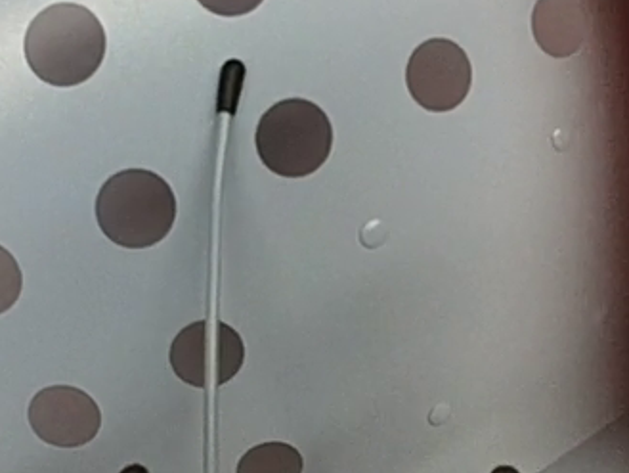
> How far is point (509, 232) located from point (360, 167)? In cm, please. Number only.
5.1
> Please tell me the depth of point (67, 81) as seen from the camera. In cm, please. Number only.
14.2
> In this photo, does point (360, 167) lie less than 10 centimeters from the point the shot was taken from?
no
